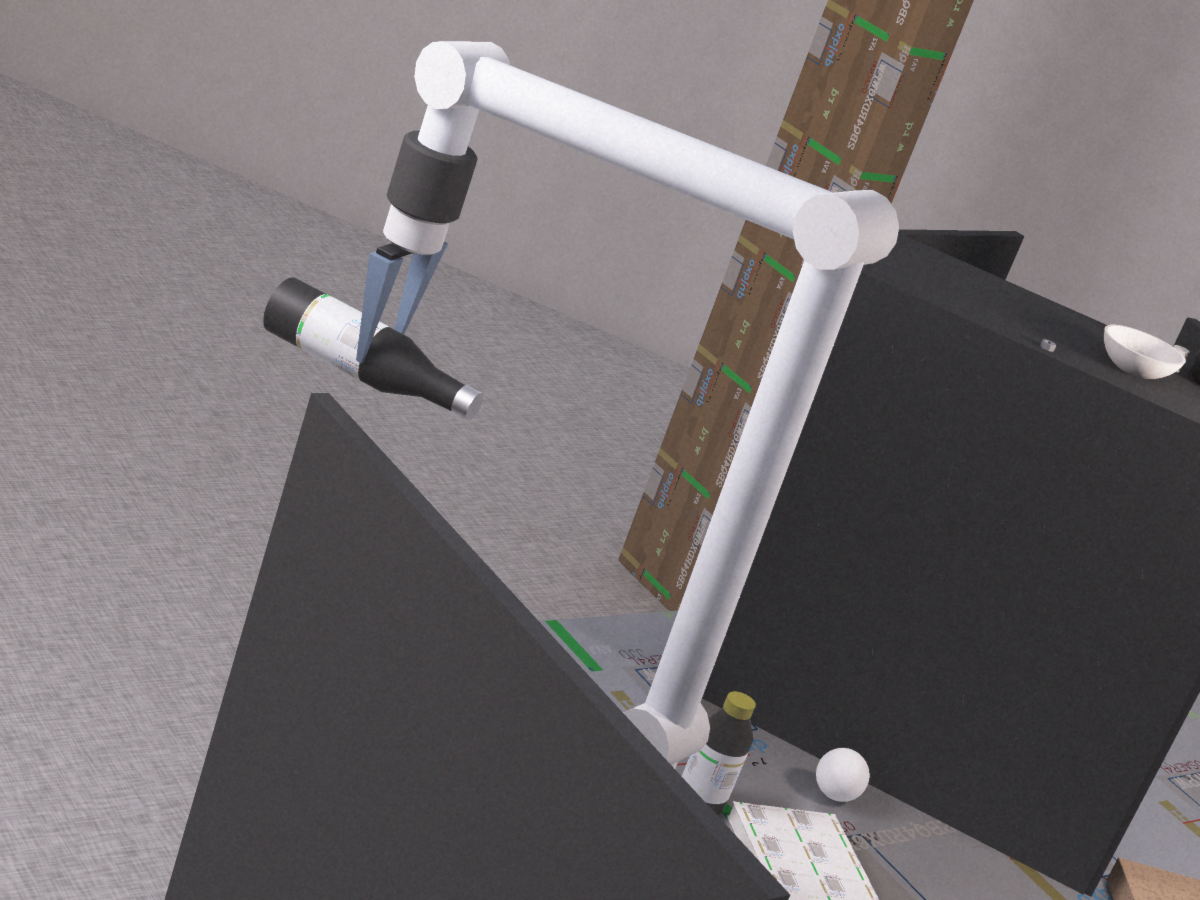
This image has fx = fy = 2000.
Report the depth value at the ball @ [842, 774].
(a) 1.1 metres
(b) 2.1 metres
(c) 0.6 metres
b
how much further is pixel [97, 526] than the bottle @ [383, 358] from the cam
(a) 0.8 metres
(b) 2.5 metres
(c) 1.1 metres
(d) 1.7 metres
d
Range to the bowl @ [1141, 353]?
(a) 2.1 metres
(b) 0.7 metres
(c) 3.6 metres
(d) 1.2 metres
a
